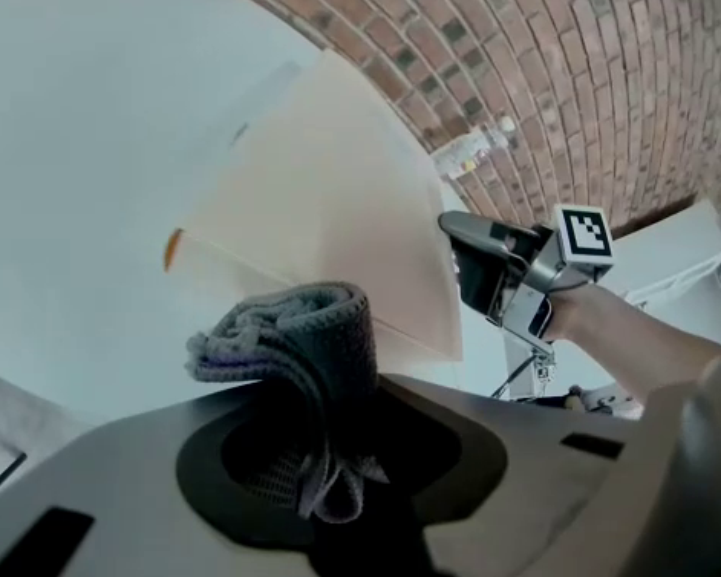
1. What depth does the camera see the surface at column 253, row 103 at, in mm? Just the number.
182
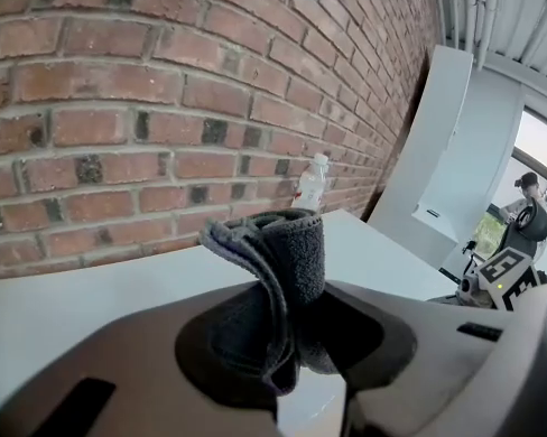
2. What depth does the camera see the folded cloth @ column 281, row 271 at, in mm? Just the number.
79
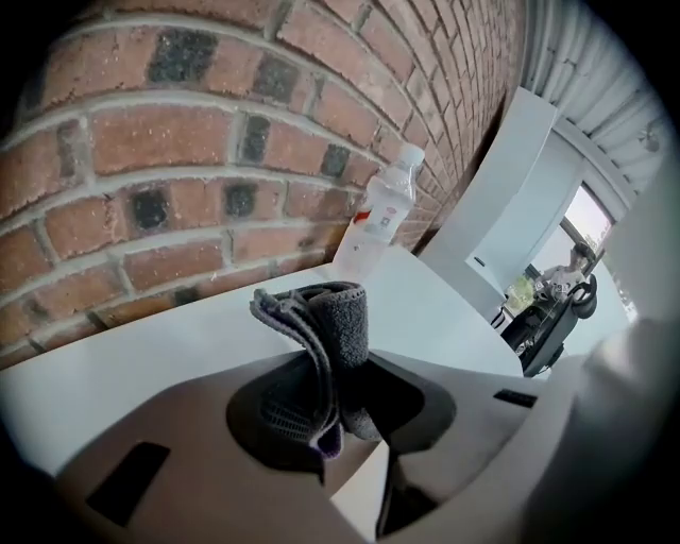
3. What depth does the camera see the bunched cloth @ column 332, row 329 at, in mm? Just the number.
75
